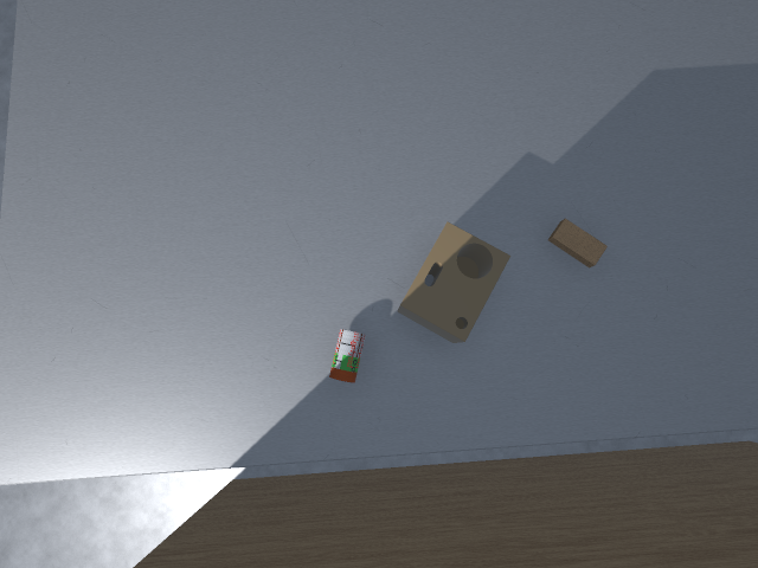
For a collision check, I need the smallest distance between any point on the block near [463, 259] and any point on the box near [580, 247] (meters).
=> 0.09 m
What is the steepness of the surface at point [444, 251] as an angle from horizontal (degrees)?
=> 0 deg
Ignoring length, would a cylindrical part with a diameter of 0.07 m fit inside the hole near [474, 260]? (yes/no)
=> no
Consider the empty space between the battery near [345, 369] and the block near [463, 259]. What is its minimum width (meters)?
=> 0.05 m
